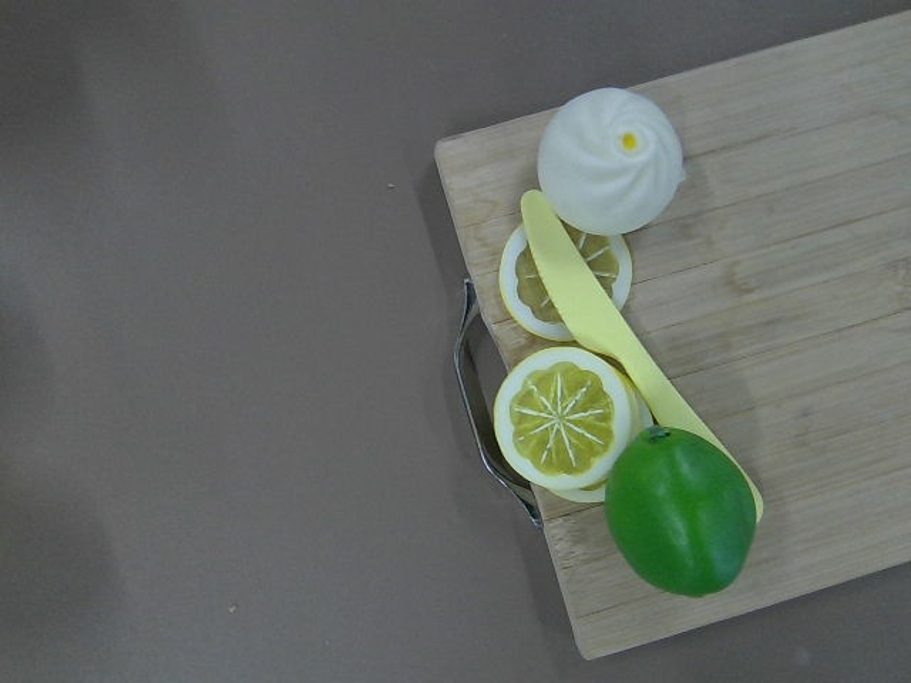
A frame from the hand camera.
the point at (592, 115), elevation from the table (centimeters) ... 5
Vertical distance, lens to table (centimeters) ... 31
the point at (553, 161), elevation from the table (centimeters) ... 4
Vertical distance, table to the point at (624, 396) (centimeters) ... 3
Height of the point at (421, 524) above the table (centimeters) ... 0
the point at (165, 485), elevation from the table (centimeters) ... 0
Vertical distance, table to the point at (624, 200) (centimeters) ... 5
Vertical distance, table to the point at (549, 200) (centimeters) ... 3
